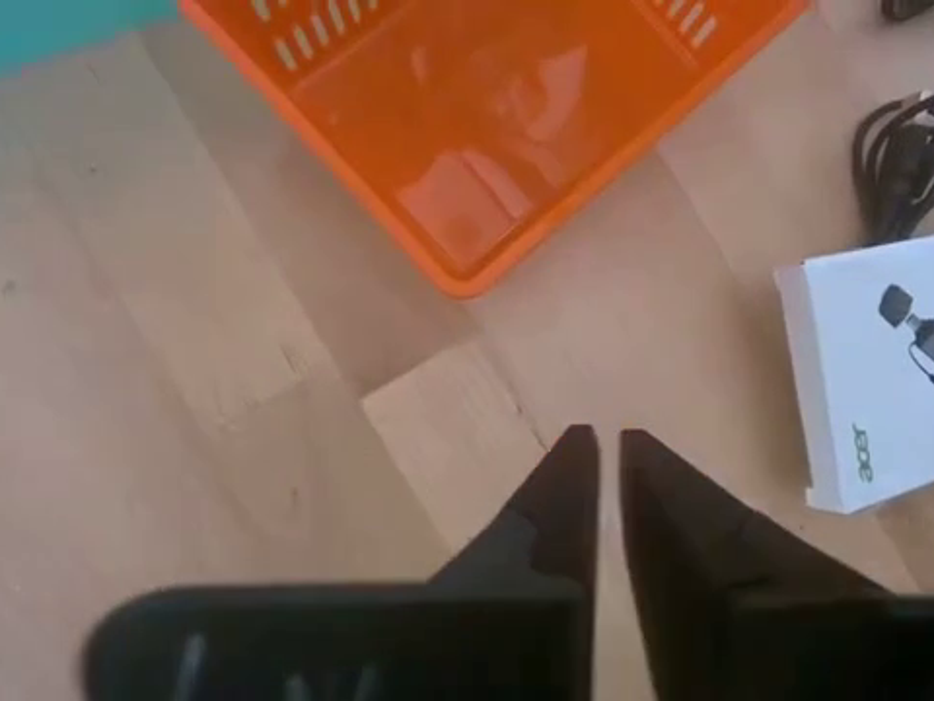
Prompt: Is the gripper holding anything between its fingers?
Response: No, it's empty.

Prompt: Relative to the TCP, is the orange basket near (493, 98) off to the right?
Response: No.

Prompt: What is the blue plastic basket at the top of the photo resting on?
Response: The basket is orange, on a wooden surface.

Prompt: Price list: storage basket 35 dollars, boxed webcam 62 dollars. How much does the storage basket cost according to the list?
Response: The storage basket costs 35 dollars.

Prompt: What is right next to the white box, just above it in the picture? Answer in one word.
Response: Cable

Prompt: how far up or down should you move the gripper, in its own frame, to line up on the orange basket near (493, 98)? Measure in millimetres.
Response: 61 mm up relative to the gripper axis.

